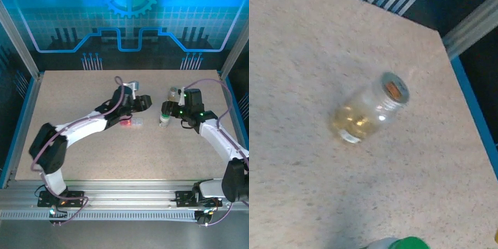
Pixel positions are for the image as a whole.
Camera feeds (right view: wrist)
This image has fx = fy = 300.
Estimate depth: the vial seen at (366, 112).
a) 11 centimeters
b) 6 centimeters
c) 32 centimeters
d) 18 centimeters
c)

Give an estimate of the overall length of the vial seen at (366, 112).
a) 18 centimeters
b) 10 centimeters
b)

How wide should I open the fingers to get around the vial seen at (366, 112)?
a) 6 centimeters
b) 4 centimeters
b)

